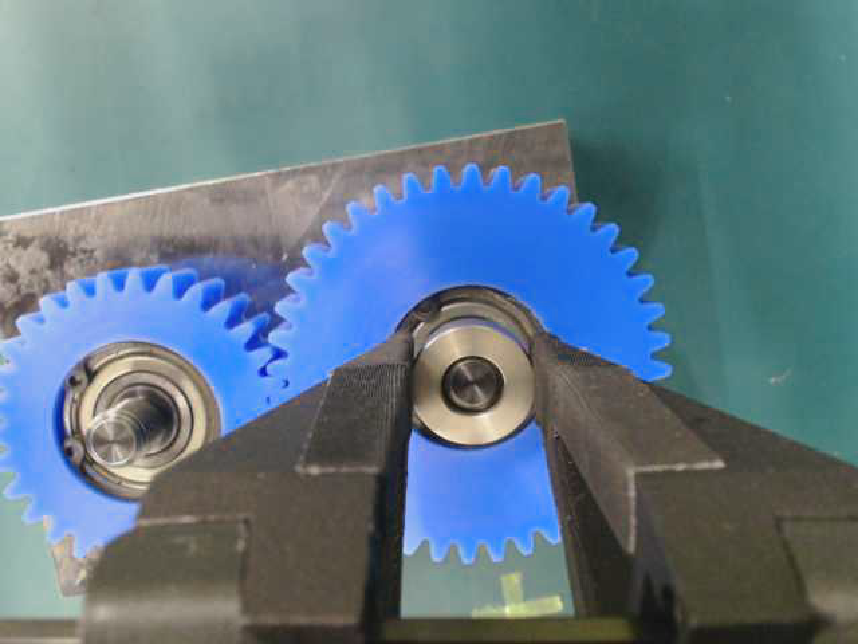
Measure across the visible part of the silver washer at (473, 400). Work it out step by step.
Physical size ≈ 2.2 cm
Edges: (473, 321), (473, 446)
Apparent size = 446 - 321 = 125 px
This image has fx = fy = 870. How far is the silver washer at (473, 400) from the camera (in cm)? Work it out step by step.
Distance = focal length × physical size / apparent size = 870 × 2.2 / 125 = 15.3 cm
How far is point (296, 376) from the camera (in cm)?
17.7
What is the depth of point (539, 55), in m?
0.231
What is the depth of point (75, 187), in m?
0.234
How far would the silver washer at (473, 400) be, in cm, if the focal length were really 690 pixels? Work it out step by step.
Distance = focal length × physical size / apparent size = 690 × 2.2 / 125 = 12.1 cm
